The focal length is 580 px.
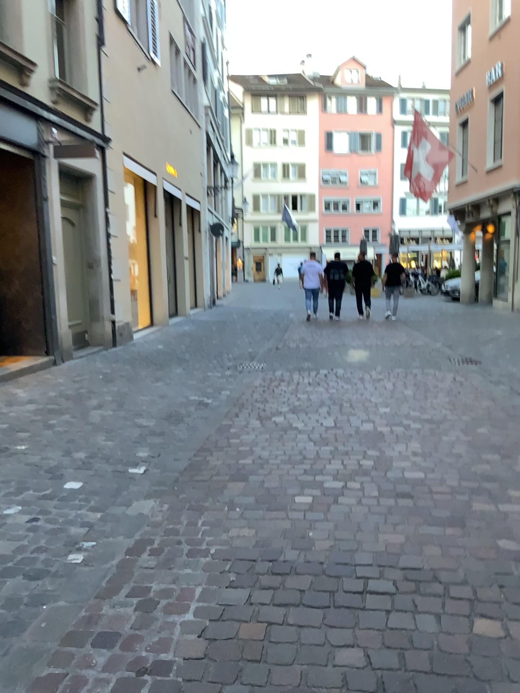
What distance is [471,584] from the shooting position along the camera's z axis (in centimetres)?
226

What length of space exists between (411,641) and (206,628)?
0.70 meters

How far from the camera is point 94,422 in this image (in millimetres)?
4863

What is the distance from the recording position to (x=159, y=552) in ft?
8.65

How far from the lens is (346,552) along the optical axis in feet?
8.36

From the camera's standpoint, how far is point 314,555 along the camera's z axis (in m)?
2.54

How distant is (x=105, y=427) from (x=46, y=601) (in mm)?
2497

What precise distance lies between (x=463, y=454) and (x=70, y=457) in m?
2.66

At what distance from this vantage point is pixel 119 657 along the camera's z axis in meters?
1.91

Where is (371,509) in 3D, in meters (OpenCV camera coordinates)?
(0.58, 0.88, 3.01)

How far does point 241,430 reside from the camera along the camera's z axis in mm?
4652

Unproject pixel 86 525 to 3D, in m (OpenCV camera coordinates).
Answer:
(-0.88, 0.95, 2.96)

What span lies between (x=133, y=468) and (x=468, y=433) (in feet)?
8.06

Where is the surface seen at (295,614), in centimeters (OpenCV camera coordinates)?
(13, 99, 209)

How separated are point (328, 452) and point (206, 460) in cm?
84

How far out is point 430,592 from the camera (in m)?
2.21

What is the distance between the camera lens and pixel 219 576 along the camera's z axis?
239cm
